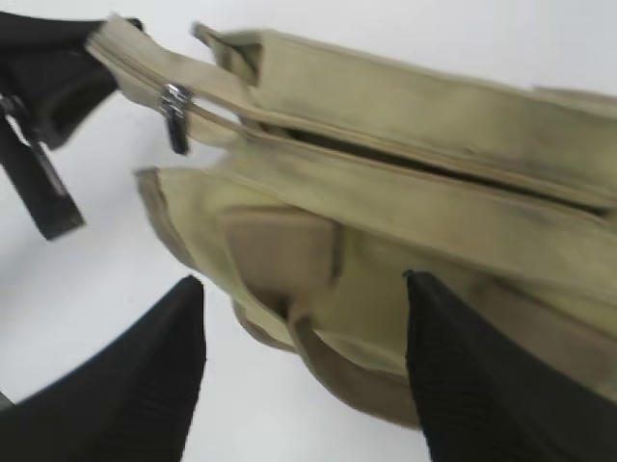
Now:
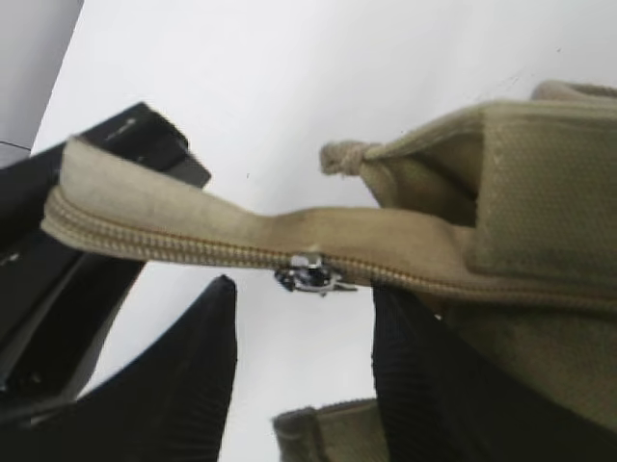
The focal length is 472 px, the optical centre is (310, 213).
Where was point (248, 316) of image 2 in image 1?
[106, 218]
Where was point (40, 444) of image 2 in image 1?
on the gripper
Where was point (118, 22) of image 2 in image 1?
out of view
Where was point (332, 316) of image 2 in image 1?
hidden
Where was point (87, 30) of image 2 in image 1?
out of view
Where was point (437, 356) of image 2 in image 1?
on the gripper
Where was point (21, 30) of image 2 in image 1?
out of view
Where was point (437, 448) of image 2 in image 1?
on the gripper
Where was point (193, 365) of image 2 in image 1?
on the gripper
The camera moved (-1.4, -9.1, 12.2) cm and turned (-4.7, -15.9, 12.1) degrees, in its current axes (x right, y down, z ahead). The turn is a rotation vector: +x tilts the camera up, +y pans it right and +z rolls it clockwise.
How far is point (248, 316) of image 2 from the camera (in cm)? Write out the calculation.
In image 1: (106, 218)
Lens distortion: small
Without the rotation = (106, 218) rotated by (4.7, 15.9, -12.1) degrees = (248, 207)
Parallax in y = 207 − 316 = -109 px
Pixels from centre = 207 − 213 = -6 px
Depth = (focal length × move down − pixels from centre × move ahead) / parallax = (472 × (-9.1) − (-6) × 12.2) / (-109) = (-4295.2 − (-73.2)) / (-109) = -4222 / (-109) = 38.7 cm
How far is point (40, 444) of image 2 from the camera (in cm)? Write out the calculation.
In image 1: it moves with the camera, so can't triangulate
Depth by eye ≈ 5.8 cm
